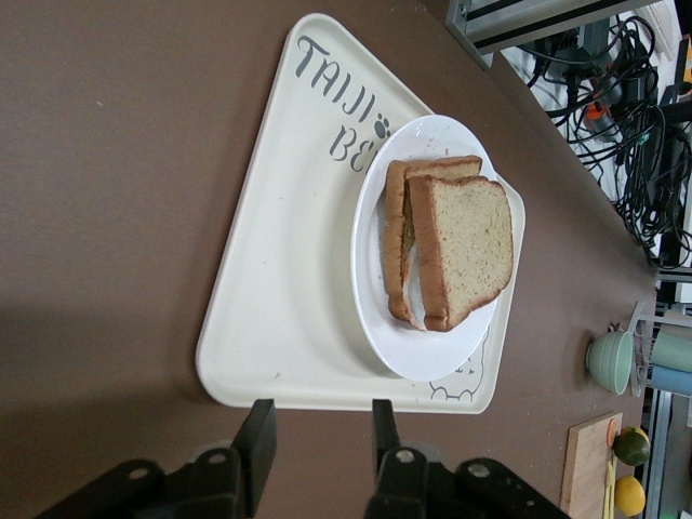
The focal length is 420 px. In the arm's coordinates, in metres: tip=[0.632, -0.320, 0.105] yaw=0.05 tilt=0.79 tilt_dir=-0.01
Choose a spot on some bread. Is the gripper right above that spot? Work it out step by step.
Bread: pixel (462, 216)
Spot straight below the gripper: (200, 358)
Gap right in the picture: about 0.204 m
Gap up in the picture: about 0.075 m
Picture right, in the arm's axes = (cos(yaw), sin(yaw)) = (cos(0.05), sin(0.05)) = (0.999, 0.050)
Picture up, in the arm's axes = (-sin(yaw), cos(yaw)) = (-0.050, 0.999)
Move = gap right * picture right + gap up * picture up = 0.204 * (0.999, 0.050) + 0.075 * (-0.050, 0.999) = (0.200, 0.085) m
New position = tip + move = (0.632, -0.320) + (0.200, 0.085) = (0.832, -0.235) m
Length of the move = sqrt(0.200^2 + 0.085^2) = 0.217 m
Lined up (within 0.02 m)? 0.217 >= 0.02, so no
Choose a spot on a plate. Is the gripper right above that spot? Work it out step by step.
Plate: pixel (418, 356)
Spot straight below the gripper: (200, 358)
Gap right in the picture: about 0.190 m
Gap up in the picture: about -0.047 m
Picture right, in the arm's axes = (cos(yaw), sin(yaw)) = (cos(0.05), sin(0.05)) = (0.999, 0.050)
Picture up, in the arm's axes = (-sin(yaw), cos(yaw)) = (-0.050, 0.999)
Move = gap right * picture right + gap up * picture up = 0.190 * (0.999, 0.050) + (-0.047) * (-0.050, 0.999) = (0.192, -0.037) m
New position = tip + move = (0.632, -0.320) + (0.192, -0.037) = (0.824, -0.357) m
Length of the move = sqrt(0.192^2 + (-0.037)^2) = 0.196 m
Lined up (within 0.02 m)? 0.196 >= 0.02, so no
